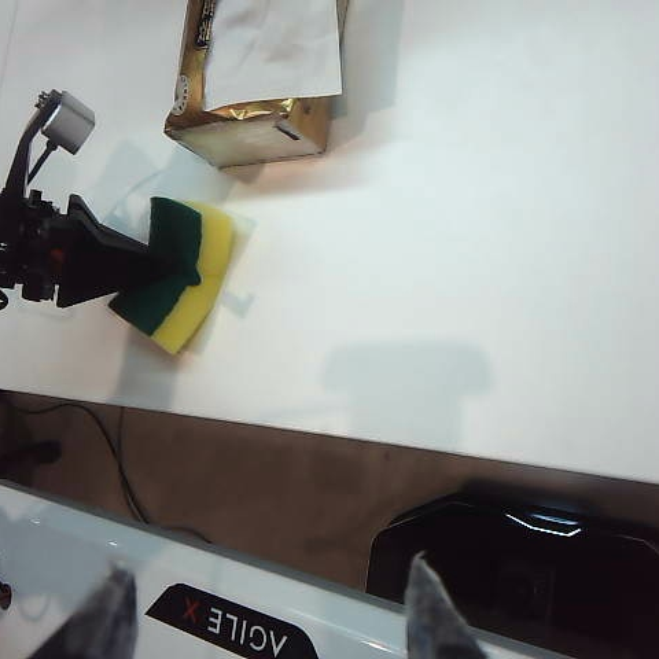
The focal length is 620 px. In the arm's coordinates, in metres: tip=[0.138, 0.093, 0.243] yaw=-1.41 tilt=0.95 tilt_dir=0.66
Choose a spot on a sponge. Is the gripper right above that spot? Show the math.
Sponge: at (192, 234)
Spot straight below the gripper: (606, 521)
Offset right in the image ≈ -0.243 m
Offset up in the image ≈ 0.176 m
Image right, in the arm's axes = (cos(yaw), sin(yaw)) = (cos(-1.41), sin(-1.41)) = (0.160, -0.987)
Image up, in the arm's axes = (-sin(yaw), cos(yaw)) = (0.987, 0.160)
Move = offset right × image right + offset up × image up = -0.243 × (0.160, -0.987) + 0.176 × (0.987, 0.160) = (0.135, 0.268) m
New position = tip + move = (0.138, 0.093) + (0.135, 0.268) = (0.273, 0.361) m
Length of the move = √(0.135² + 0.268²) = 0.300 m
Lined up (within 0.02 m)? 0.300 ≥ 0.02, so no
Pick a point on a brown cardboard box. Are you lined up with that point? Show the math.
Brown cardboard box: at (257, 131)
Spot straight below the gripper: (606, 521)
Offset right in the image ≈ -0.172 m
Offset up in the image ≈ 0.221 m
Image right, in the arm's axes = (cos(yaw), sin(yaw)) = (cos(-1.41), sin(-1.41)) = (0.160, -0.987)
Image up, in the arm's axes = (-sin(yaw), cos(yaw)) = (0.987, 0.160)
Move = offset right × image right + offset up × image up = -0.172 × (0.160, -0.987) + 0.221 × (0.987, 0.160) = (0.191, 0.205) m
New position = tip + move = (0.138, 0.093) + (0.191, 0.205) = (0.329, 0.298) m
Length of the move = √(0.191² + 0.205²) = 0.280 m
Lined up (within 0.02 m)? 0.280 ≥ 0.02, so no
